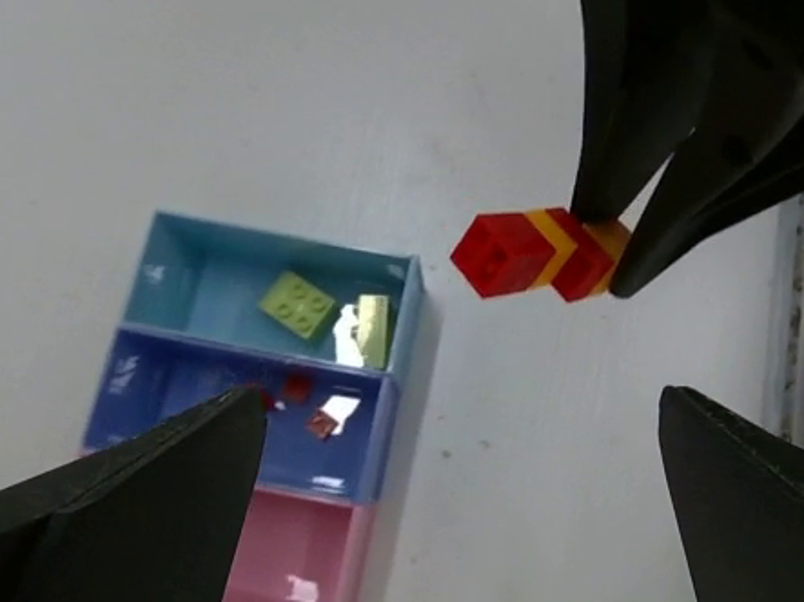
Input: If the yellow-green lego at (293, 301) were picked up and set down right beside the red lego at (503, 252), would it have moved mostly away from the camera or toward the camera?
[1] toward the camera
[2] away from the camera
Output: [1]
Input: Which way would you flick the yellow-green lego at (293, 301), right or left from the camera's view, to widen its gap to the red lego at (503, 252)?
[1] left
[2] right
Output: [1]
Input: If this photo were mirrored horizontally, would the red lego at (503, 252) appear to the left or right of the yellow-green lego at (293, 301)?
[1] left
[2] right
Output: [1]
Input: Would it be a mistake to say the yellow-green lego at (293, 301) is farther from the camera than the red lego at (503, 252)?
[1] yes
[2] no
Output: [2]
